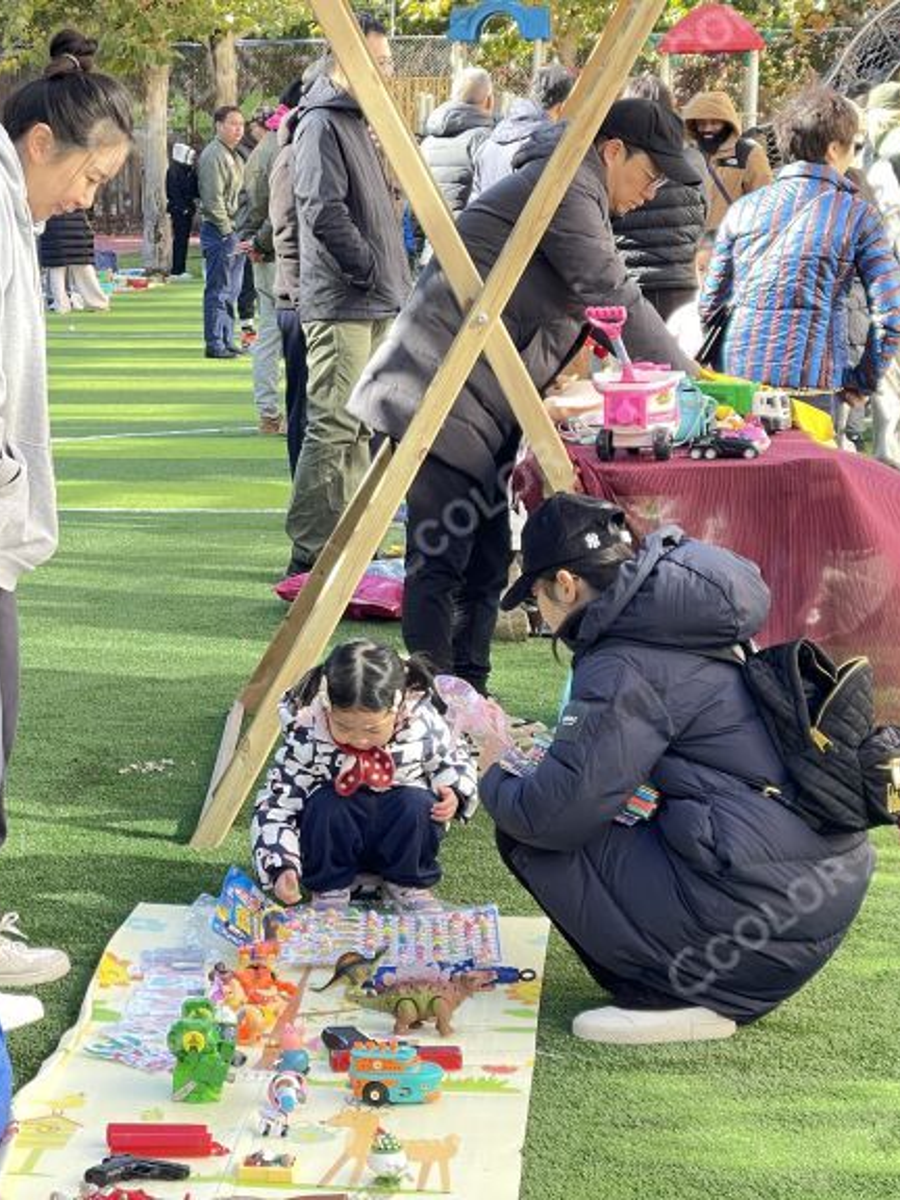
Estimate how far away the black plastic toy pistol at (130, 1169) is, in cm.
374.6
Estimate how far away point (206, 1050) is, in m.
4.109
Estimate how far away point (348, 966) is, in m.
4.707
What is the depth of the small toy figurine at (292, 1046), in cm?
433.2
